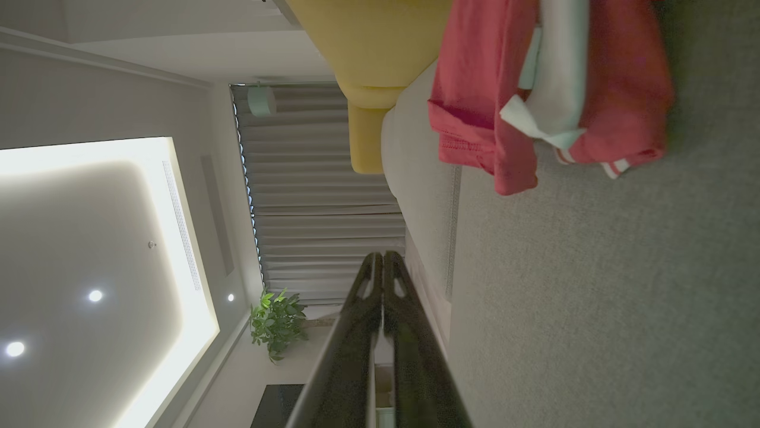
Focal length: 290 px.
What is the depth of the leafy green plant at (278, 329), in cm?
335.2
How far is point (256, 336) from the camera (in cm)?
339.0
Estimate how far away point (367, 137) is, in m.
2.710
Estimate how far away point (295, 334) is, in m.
3.482
